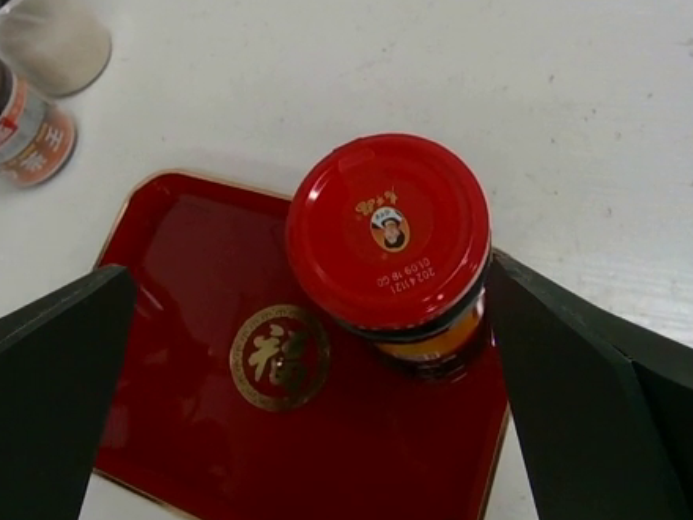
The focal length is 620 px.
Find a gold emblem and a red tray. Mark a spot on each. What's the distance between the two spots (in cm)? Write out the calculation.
Gold emblem: pixel (282, 344), depth ≈ 33.1 cm
Red tray: pixel (331, 459), depth ≈ 30.1 cm
Difference in the image plane ≈ 5.6 cm
Depth difference = 33.1 − 30.1 = 3.0 cm
Straight-line distance = √(difference in the image plane² + depth difference²) = √(5.6² + 3.0²) = 6.4 cm
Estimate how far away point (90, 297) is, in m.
0.123
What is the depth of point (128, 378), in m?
0.345
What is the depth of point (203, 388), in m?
0.332
